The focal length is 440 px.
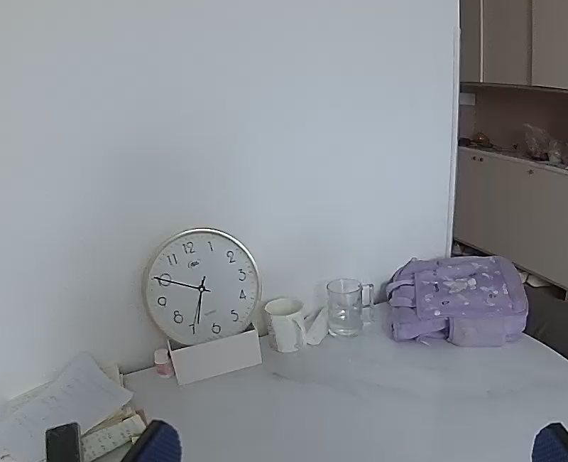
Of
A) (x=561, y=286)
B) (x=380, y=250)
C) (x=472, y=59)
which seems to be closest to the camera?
(x=380, y=250)

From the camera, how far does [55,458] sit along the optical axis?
62.4cm

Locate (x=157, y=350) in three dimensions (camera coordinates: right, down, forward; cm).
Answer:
(-29.7, 26.1, 95.8)

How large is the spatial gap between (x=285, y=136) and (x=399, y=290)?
0.474 m

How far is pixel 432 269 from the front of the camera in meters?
1.123

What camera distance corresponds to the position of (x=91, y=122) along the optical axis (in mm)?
791

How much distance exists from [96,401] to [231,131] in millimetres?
614

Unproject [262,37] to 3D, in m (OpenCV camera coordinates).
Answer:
(-0.059, -0.419, 0.885)

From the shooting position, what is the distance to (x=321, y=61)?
95.2 cm

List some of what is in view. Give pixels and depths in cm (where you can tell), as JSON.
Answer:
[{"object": "purple backpack", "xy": [460, 301], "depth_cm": 95.5}, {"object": "wall clock", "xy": [201, 286], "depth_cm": 92.9}, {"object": "white box", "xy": [216, 357], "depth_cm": 88.6}, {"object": "crumpled white tissue", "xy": [316, 323], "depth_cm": 100.2}, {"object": "glass mug", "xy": [348, 308]}]

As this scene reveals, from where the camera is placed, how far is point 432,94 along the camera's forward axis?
3.610ft

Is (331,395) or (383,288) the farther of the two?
(383,288)

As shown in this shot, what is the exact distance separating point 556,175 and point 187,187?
201.3 cm

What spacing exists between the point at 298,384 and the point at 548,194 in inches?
77.12

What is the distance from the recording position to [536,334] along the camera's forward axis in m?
0.924

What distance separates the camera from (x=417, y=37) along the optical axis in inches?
40.96

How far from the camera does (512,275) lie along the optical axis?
3.241 ft

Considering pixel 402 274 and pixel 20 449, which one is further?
pixel 402 274
